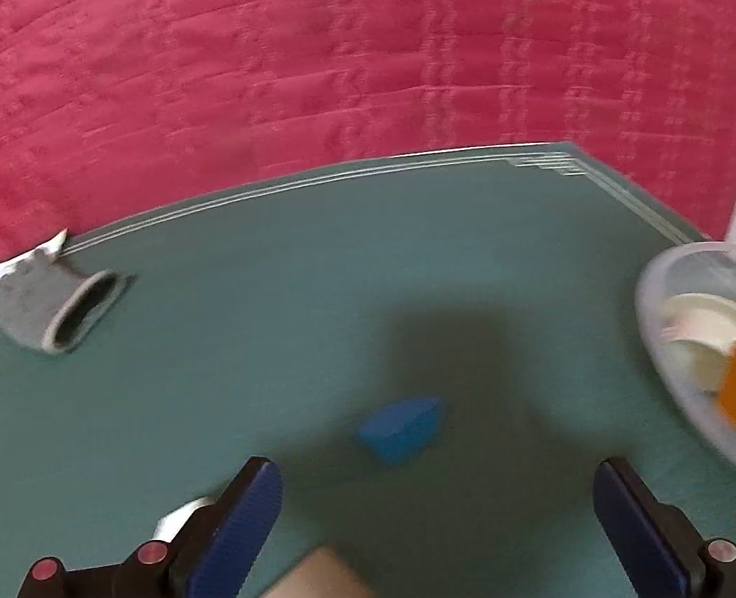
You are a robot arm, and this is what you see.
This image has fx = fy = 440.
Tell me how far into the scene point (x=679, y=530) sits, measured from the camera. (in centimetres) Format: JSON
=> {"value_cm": 6.1}
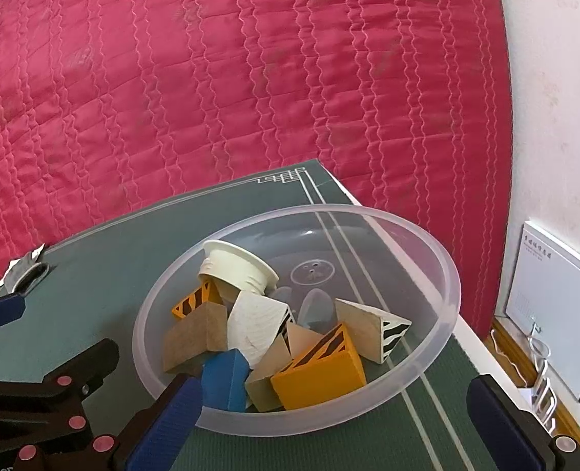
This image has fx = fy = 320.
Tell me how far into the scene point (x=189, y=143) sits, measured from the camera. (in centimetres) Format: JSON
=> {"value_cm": 57.1}
